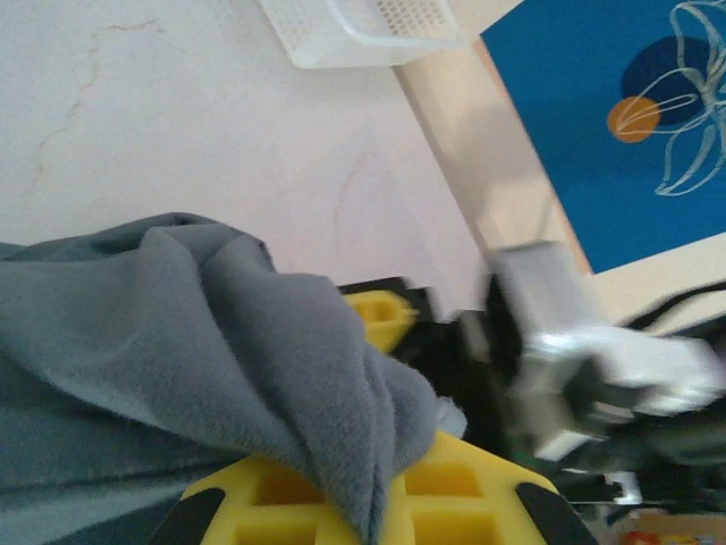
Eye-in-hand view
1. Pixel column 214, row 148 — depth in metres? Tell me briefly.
Estimated at 0.403 m.
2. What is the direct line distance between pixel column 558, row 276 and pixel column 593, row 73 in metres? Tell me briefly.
Somewhere around 0.615 m.
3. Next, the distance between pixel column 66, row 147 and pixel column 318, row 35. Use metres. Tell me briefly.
Roughly 0.279 m in a straight line.
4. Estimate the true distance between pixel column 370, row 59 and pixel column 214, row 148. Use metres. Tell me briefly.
Straight line: 0.291 m.
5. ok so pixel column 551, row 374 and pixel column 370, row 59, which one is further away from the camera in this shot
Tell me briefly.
Pixel column 370, row 59, by depth.
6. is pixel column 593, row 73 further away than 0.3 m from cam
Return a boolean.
True
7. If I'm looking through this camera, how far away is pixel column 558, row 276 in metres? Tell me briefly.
0.141 m or so.
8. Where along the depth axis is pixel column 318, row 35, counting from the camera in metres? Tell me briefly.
About 0.470 m.
